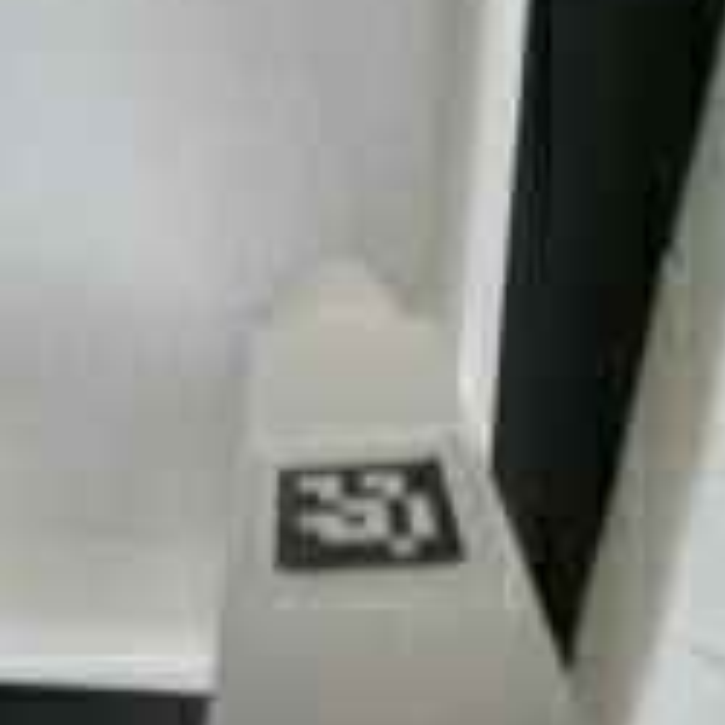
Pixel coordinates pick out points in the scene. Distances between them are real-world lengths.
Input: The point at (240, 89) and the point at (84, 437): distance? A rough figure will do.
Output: approx. 5 cm
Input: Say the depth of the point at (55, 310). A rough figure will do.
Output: approx. 18 cm
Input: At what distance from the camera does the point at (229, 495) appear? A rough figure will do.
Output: approx. 19 cm
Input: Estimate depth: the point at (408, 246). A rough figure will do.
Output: approx. 19 cm
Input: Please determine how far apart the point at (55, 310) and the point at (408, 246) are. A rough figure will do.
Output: approx. 7 cm
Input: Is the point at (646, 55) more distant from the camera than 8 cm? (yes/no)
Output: yes
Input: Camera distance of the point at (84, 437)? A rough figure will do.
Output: approx. 19 cm
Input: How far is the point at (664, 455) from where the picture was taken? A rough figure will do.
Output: approx. 18 cm
